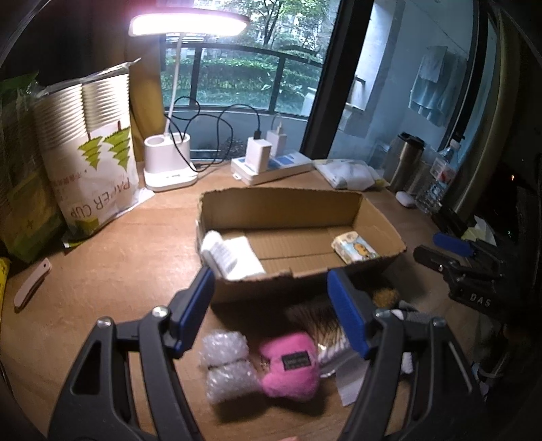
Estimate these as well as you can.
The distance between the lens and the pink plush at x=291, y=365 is 149mm.
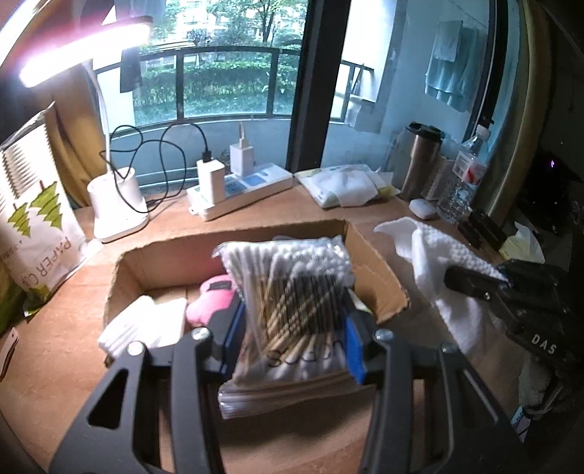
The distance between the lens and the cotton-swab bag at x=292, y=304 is 101mm.
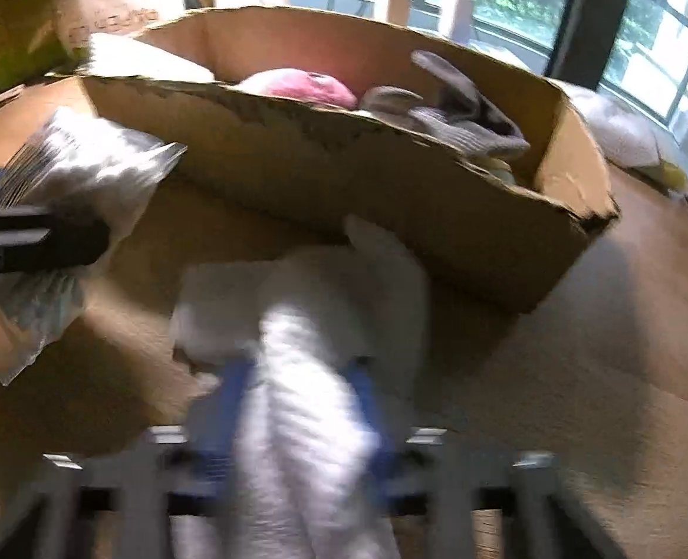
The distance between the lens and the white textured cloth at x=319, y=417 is 93mm.
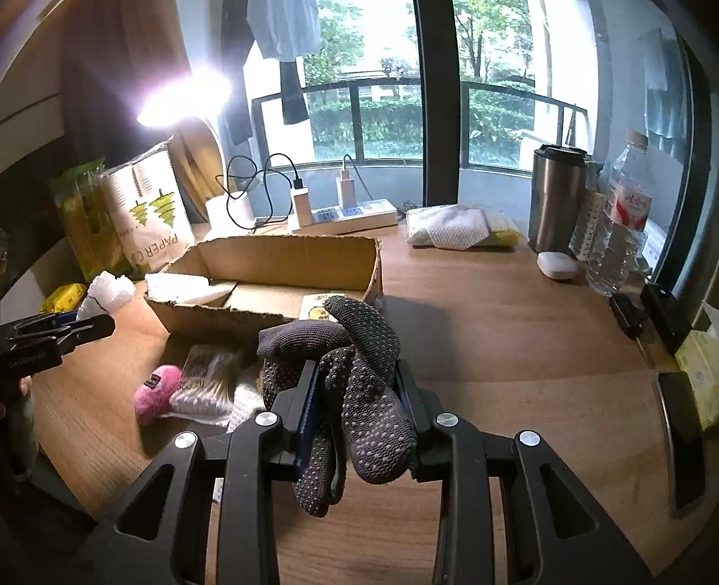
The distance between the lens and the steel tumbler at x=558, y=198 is 300mm.
